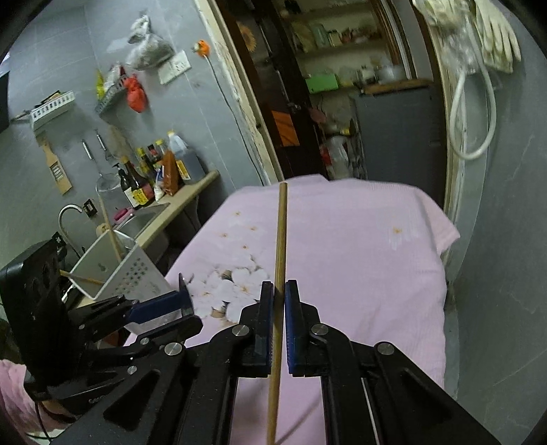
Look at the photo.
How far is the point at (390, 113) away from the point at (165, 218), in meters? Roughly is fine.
roughly 1.04 m
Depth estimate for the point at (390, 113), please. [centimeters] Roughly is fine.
roughly 81 cm
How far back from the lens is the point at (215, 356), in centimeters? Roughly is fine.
roughly 6 cm
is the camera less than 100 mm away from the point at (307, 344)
yes
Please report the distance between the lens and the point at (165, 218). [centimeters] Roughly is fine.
roughly 67 cm
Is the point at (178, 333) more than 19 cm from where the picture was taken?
no
